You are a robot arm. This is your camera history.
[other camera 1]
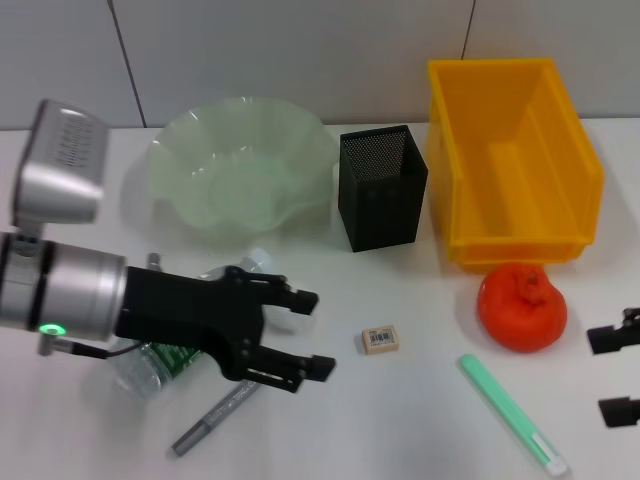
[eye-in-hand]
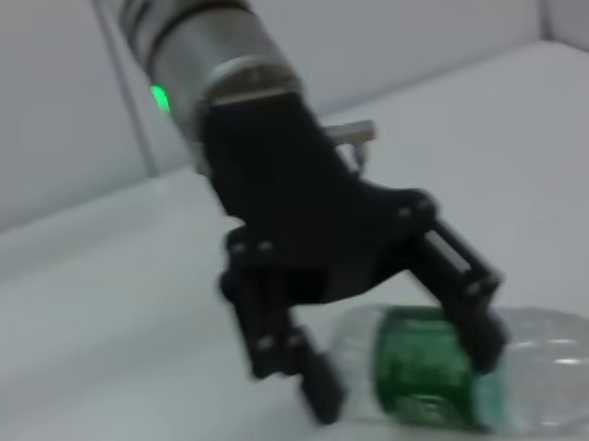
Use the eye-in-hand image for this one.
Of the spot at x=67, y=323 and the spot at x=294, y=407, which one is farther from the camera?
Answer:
The spot at x=67, y=323.
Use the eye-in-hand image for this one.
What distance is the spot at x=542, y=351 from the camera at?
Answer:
490 mm.
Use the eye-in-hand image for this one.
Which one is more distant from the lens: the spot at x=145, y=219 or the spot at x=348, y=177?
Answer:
The spot at x=145, y=219.
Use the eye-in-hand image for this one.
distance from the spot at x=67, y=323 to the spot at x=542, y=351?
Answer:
368 mm.
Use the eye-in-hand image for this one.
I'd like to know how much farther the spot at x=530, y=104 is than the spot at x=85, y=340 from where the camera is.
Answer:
190 mm.
